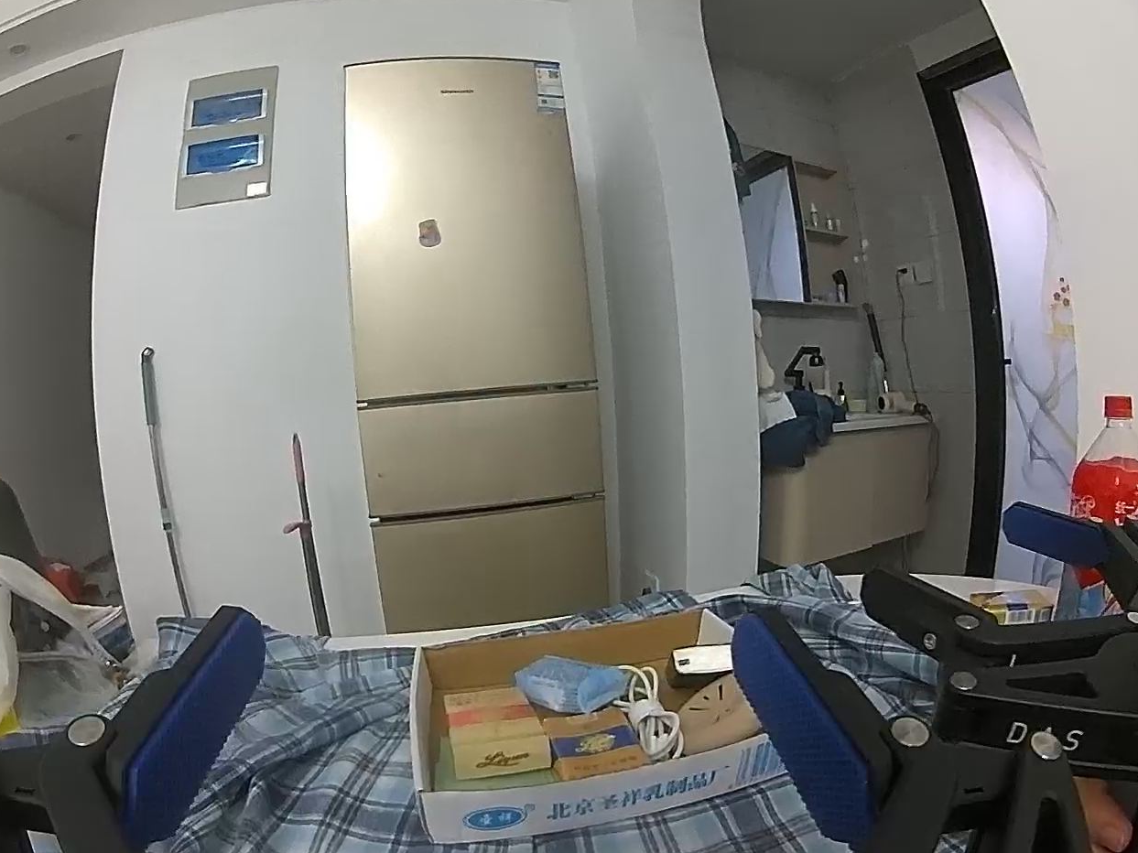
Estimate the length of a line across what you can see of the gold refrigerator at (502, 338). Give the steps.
Physical size ~ 51.6 cm
Endpoints: (354, 350), (592, 331)
Apparent size = sqrt((592 - 354)**2 + (350 - 331)**2) = 239 px
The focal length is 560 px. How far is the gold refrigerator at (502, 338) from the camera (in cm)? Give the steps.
Distance from the camera = focal length * physical size / apparent size = 560 * 51.6 / 239 = 120.9 cm
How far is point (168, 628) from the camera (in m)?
0.439
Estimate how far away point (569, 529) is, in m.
1.247
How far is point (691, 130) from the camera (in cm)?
130.4
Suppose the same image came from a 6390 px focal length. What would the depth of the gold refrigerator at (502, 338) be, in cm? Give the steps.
Distance from the camera = focal length * physical size / apparent size = 6390 * 51.6 / 239 = 1379.6 cm
